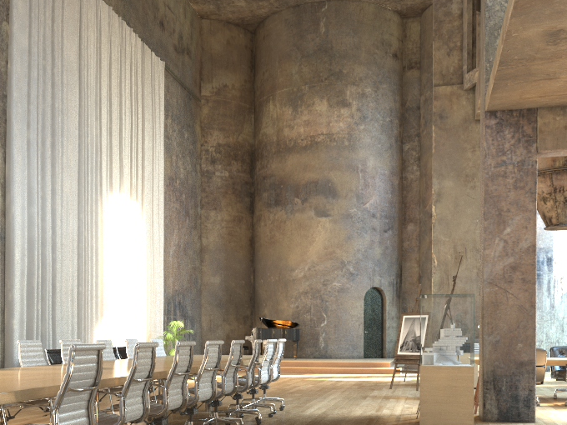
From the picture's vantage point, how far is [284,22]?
2509 centimetres

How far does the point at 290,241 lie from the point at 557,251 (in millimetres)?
7963

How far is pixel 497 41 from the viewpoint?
979 cm

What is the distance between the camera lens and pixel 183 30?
77.7 feet

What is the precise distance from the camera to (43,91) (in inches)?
568

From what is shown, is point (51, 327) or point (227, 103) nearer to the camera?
point (51, 327)

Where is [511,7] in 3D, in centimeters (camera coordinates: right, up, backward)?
(192, 169, -680)

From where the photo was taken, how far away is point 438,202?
16523 millimetres

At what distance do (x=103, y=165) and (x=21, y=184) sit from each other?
11.9 feet

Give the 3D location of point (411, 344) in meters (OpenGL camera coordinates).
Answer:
(2.54, -2.61, -14.51)

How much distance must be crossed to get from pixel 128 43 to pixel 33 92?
5.25 metres

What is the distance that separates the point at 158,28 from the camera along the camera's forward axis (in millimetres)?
21462

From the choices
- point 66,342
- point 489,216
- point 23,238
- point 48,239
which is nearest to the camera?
point 66,342

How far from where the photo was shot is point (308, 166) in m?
23.9

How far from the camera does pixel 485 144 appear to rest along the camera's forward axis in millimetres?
9602

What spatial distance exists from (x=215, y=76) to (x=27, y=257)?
1346 cm

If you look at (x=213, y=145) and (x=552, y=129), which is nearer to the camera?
(x=552, y=129)

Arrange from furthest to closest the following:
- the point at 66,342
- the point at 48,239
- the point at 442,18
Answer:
the point at 442,18, the point at 48,239, the point at 66,342

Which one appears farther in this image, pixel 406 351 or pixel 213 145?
pixel 213 145

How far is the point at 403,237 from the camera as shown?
981 inches

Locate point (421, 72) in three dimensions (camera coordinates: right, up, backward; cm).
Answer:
(446, 444, -2558)

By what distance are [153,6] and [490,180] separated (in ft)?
46.5

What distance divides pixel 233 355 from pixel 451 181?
32.9ft
